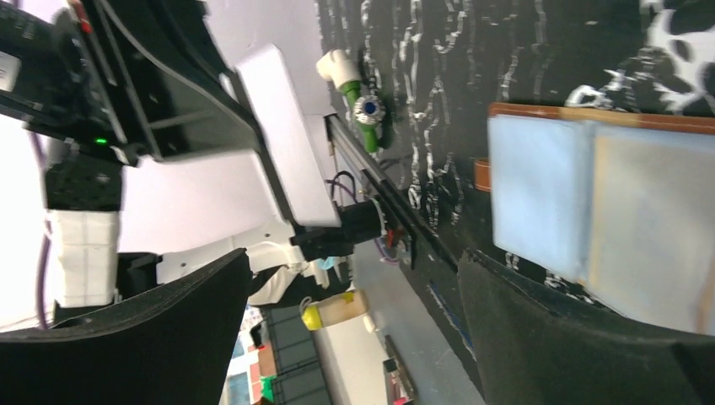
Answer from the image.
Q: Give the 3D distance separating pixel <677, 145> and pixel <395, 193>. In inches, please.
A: Just about 15 inches.
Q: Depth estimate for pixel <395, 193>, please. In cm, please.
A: I'd estimate 51 centimeters.
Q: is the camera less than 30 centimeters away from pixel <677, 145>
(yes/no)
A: Yes.
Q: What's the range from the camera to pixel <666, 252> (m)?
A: The depth is 0.15 meters.
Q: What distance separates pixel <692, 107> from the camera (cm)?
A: Roughly 14 centimeters from the viewpoint.
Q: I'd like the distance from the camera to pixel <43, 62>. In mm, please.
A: Close to 238 millimeters.
